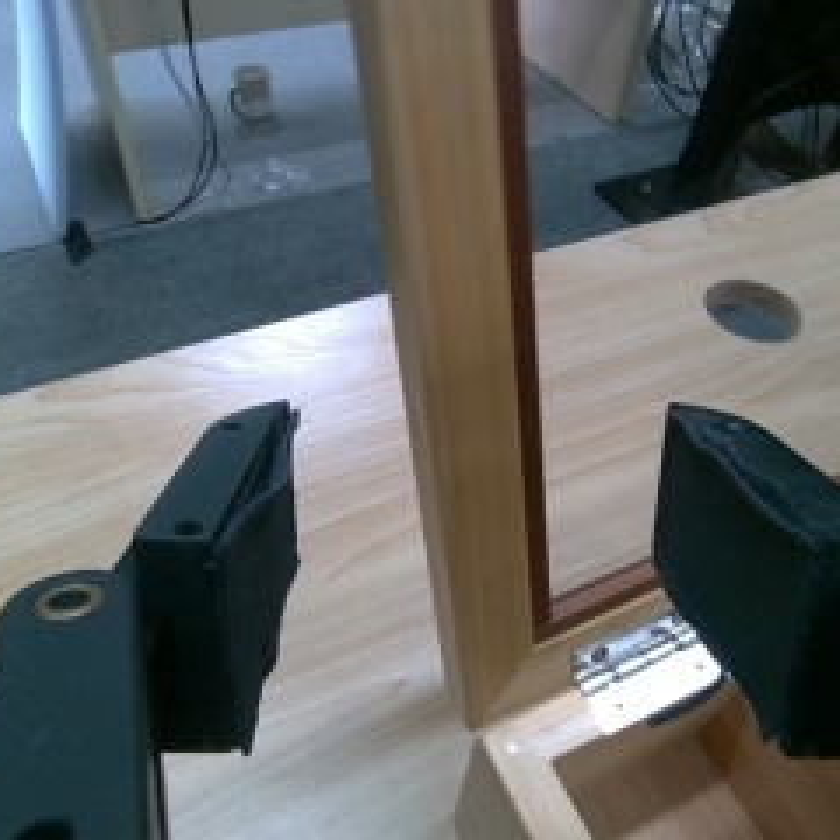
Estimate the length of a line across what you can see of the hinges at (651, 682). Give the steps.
Actual span ≈ 2.0 cm
Endpoints: (630, 633), (665, 713)
Span in pixels = sqrt((665 - 630)^2 + (713 - 633)^2) = 87 px
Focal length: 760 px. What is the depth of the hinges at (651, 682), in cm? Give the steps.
Distance from the camera = focal length * actual span / span in pixels = 760 * 2.0 / 87 = 17.5 cm
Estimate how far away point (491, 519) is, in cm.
15.1
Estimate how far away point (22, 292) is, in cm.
139.5
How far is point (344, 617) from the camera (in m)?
0.269
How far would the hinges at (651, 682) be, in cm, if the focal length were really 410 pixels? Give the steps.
Distance from the camera = focal length * actual span / span in pixels = 410 * 2.0 / 87 = 9.4 cm
